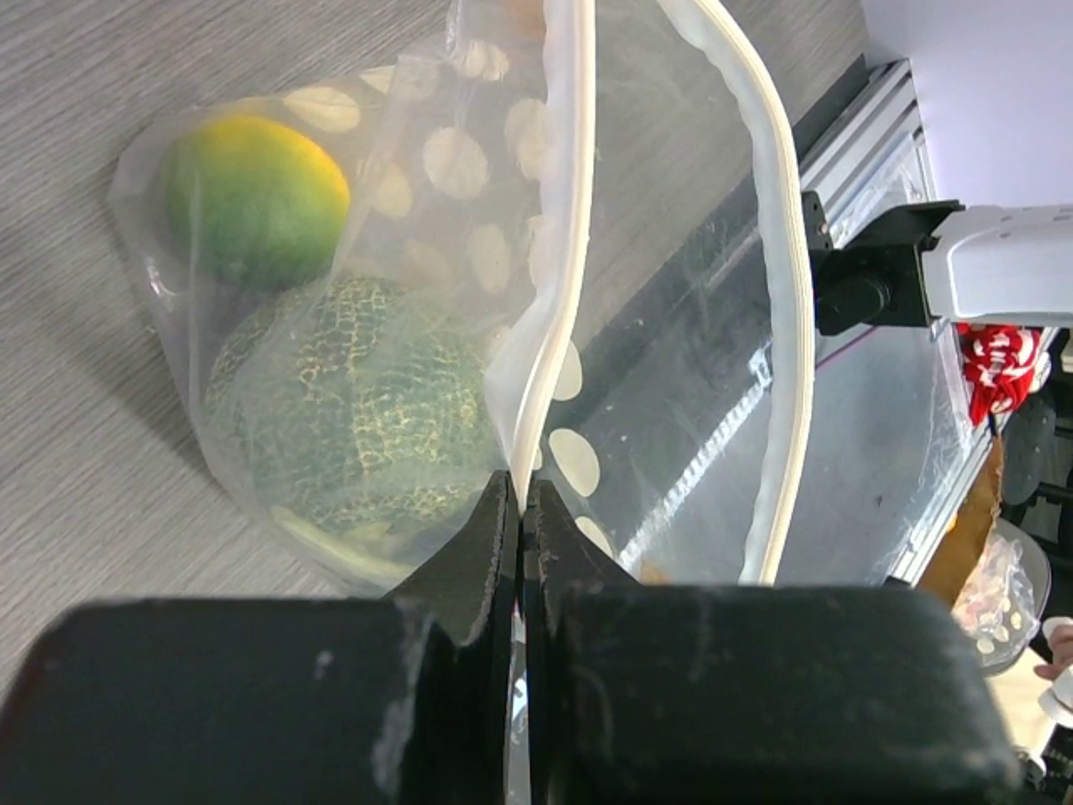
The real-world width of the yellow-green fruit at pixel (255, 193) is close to 7.6 cm.
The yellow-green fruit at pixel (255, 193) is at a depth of 26.8 cm.
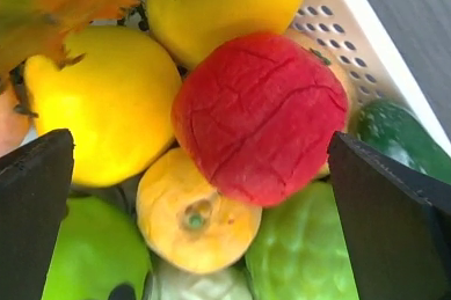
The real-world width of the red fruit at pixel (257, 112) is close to 6.2 cm.
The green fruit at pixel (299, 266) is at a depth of 20.6 cm.
